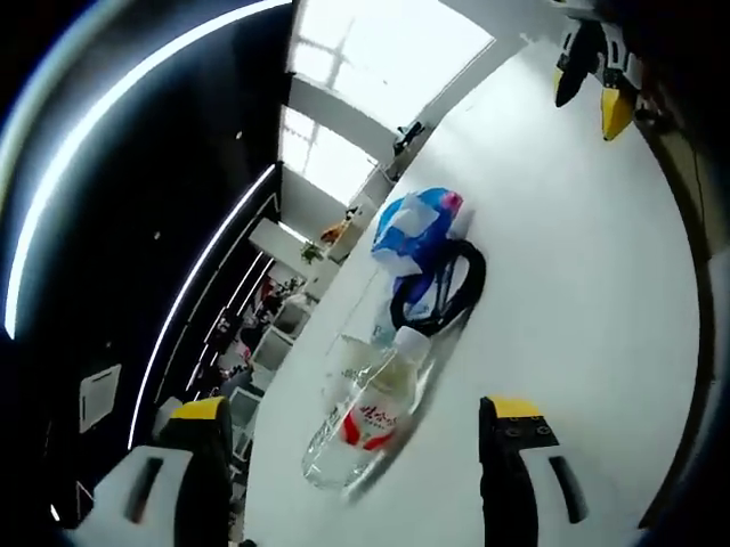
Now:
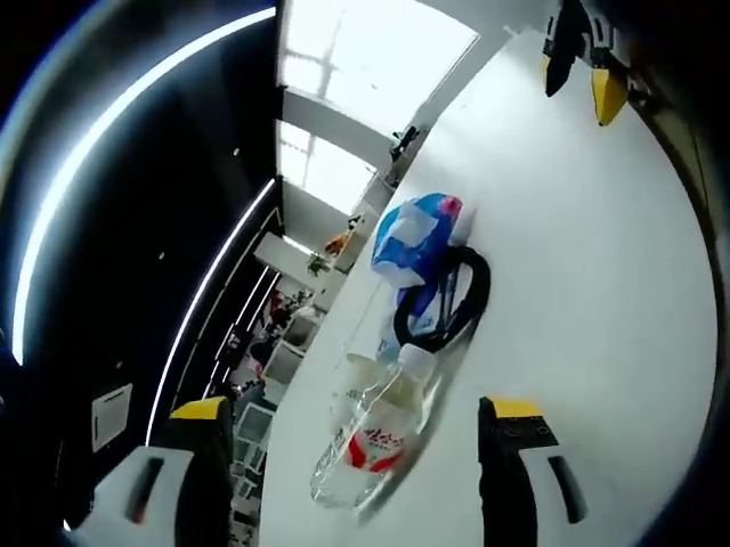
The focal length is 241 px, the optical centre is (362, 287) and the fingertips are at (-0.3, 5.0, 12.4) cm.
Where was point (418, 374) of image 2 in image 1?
[413, 356]
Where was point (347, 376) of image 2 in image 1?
[340, 359]
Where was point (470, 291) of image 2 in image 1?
[466, 282]
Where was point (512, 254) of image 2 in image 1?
[509, 252]
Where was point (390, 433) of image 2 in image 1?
[384, 412]
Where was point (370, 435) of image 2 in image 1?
[365, 413]
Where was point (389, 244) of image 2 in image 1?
[390, 233]
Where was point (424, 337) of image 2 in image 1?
[419, 322]
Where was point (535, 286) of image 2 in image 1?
[528, 282]
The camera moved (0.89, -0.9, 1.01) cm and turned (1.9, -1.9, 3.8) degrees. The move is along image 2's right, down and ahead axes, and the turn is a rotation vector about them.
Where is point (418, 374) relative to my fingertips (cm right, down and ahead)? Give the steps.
Match in image 1: (413, 356)
Lens distortion: too large to triangulate
Depth: about 19.8 cm
Right of the camera: about 4.9 cm
Down from the camera: about 7.6 cm
From the fingertips = (right, down, depth) - fingertips = (4.9, 7.6, 19.8) - (-0.3, 5.0, 12.4) = (5.2, 2.6, 7.4) cm
Between the fingers? no
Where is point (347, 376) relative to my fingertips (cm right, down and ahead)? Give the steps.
Match in image 1: (340, 359)
Lens distortion: too large to triangulate
Depth: about 23.9 cm
Right of the camera: about -1.5 cm
Down from the camera: about 9.2 cm
From the fingertips = (right, down, depth) - fingertips = (-1.5, 9.2, 23.9) - (-0.3, 5.0, 12.4) = (-1.2, 4.2, 11.5) cm
Between the fingers? no
